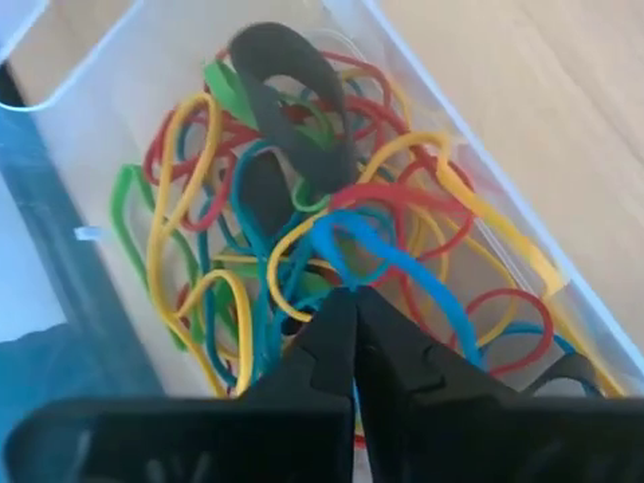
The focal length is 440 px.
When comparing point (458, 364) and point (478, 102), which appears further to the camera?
point (478, 102)

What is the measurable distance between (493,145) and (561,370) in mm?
67

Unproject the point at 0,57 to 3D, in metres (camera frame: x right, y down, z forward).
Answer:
(-0.151, -0.087, 0.200)

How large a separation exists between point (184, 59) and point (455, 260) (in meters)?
0.126

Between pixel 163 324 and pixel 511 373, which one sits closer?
pixel 511 373

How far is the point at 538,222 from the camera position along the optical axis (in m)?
0.126

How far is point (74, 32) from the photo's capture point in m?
0.188

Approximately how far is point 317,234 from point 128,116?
0.108 m

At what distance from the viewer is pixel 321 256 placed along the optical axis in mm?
130

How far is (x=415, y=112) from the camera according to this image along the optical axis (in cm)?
13.8

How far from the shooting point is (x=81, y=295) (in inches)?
7.20

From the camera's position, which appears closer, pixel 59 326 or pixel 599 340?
pixel 599 340

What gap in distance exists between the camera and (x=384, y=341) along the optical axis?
78mm

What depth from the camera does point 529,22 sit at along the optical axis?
127 mm

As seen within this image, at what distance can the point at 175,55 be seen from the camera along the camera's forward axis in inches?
6.68

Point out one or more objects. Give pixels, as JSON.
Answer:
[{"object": "yellow band", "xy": [291, 298]}, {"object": "blue band", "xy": [387, 248]}]

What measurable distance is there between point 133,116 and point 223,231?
2.83 inches

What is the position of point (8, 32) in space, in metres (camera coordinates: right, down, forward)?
(-0.146, -0.097, 0.197)
